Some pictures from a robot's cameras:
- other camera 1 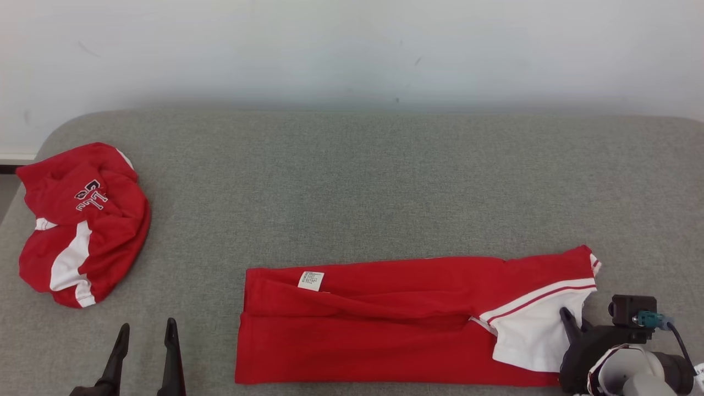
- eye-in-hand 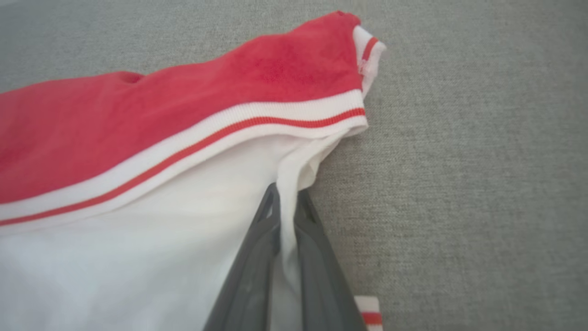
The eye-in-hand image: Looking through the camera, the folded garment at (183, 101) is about 10.4 centimetres away.
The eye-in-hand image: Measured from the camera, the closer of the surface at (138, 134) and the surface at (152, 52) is the surface at (138, 134).
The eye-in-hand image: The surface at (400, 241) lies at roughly 8.7 centimetres from the camera.
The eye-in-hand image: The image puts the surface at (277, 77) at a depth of 10.2 centimetres.
